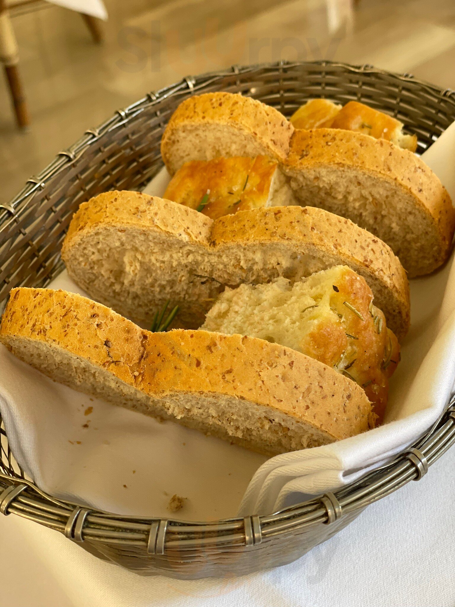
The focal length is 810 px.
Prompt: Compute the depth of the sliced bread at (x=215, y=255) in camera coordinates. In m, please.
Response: 0.358 meters

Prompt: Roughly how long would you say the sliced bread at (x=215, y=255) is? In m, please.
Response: 0.150 meters

